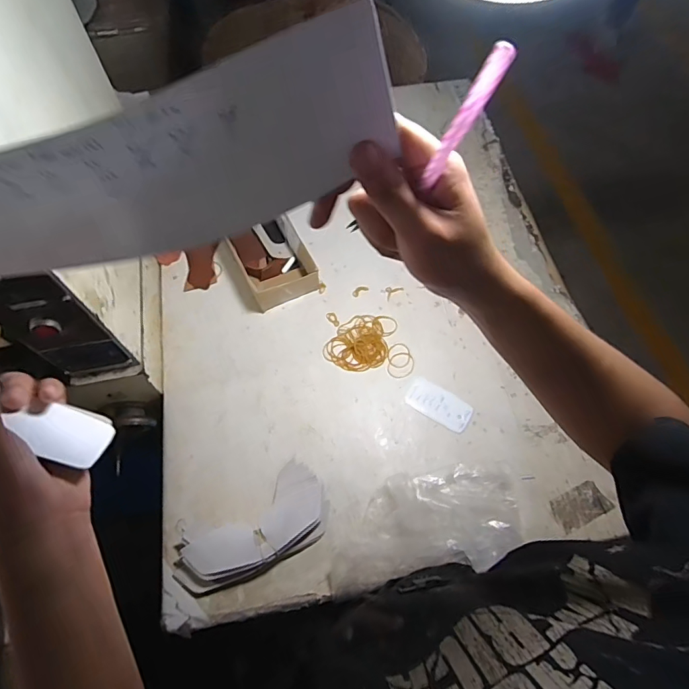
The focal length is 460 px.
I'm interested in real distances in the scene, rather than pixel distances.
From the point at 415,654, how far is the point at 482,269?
0.31 m

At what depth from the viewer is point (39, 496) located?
0.910ft

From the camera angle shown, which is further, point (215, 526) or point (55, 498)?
point (215, 526)

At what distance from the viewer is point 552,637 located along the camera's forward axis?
12.12 inches

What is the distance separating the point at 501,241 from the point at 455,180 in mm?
700

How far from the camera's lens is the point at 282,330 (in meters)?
0.80

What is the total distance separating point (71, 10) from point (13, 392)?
605 mm

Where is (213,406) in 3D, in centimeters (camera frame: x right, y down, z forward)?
(-20.8, 9.8, 72.9)

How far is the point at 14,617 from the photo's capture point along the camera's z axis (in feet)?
0.89

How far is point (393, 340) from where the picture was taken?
0.79 m

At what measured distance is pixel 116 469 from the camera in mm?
752

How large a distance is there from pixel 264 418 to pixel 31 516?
1.492 ft

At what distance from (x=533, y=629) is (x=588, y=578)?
0.197 ft

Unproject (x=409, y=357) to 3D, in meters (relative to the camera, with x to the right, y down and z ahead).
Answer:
(0.109, 0.021, 0.772)

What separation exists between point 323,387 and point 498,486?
0.30m

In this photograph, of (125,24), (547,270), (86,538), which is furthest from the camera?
(125,24)

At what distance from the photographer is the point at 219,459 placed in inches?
27.27

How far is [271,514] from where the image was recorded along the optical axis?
0.64 metres

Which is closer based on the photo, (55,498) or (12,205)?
(55,498)

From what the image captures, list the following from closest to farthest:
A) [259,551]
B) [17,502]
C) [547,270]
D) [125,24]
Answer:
[17,502] < [259,551] < [547,270] < [125,24]

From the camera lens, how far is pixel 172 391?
0.74 metres

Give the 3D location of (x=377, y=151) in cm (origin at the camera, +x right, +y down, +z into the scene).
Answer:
(1.8, -10.4, 24.8)

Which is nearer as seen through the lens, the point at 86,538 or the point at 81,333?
the point at 86,538
